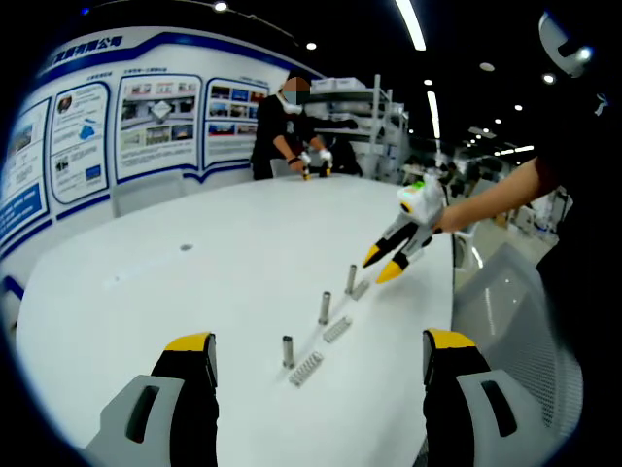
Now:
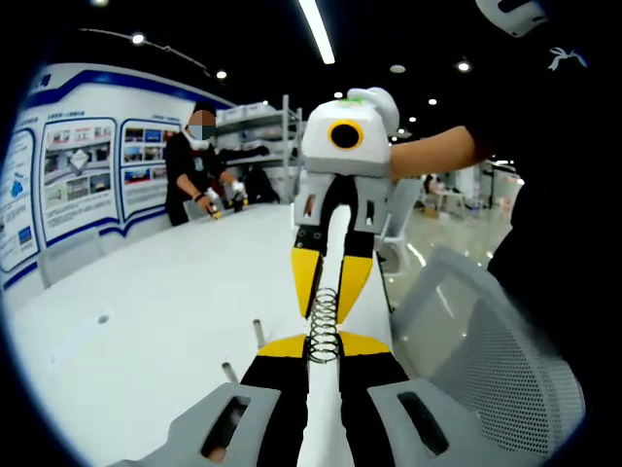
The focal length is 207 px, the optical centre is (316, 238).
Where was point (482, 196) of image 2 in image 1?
[552, 218]
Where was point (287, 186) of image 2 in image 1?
[370, 162]
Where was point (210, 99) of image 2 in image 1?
[298, 68]
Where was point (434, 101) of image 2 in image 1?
[520, 107]
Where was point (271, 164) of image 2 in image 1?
[358, 139]
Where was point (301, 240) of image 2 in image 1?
moved
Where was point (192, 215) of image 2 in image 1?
[277, 172]
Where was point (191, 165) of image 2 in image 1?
[284, 127]
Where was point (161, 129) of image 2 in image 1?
[249, 90]
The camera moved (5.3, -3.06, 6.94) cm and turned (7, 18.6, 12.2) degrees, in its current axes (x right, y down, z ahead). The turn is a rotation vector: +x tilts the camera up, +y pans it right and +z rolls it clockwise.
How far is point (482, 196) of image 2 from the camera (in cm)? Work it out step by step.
Same point in image 1: (552, 218)
Lens distortion: too large to triangulate
Estimated depth ≈ 415.1 cm
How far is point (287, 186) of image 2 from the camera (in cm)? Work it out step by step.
Same point in image 1: (370, 162)
Lens distortion: small
Without the rotation = (370, 162) rotated by (-7, -18.6, -12.2) degrees = (288, 189)
Parallax in y = 189 − 186 = 3 px, too small to triangulate
Estimated depth ≈ 238.9 cm
